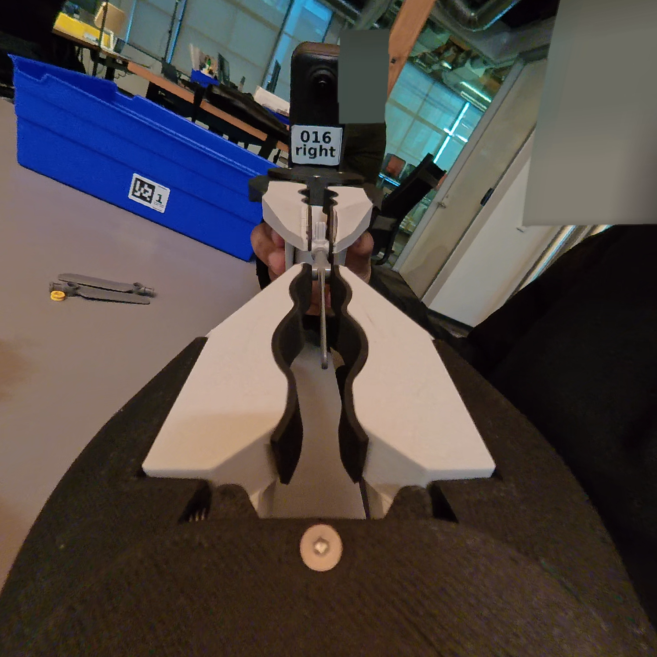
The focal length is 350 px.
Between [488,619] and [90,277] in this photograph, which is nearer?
[488,619]

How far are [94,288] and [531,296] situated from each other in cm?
38.9

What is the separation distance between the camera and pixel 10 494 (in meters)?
0.14

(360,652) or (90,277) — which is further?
(90,277)

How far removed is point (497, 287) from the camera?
315.5 cm

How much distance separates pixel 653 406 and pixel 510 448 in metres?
0.19

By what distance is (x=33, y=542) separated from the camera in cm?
6.0

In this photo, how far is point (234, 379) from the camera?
0.08 meters

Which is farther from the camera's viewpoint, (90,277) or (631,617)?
(90,277)

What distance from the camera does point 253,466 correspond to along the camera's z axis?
6.8 cm

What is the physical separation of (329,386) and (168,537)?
0.836 ft

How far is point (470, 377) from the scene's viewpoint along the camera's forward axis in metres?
0.09

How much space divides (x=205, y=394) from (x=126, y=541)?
3.0 centimetres

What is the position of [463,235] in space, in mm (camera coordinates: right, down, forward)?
(1250, -877, 3232)

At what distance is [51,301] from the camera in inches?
9.18

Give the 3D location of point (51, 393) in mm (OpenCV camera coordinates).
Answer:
(-142, 32, 183)

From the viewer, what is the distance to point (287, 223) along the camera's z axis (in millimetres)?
168

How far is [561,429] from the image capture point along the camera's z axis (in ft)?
0.77

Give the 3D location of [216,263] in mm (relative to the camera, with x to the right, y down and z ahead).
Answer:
(-129, -78, 403)

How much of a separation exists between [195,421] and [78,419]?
14.4cm

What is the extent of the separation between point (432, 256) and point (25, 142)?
11.732ft
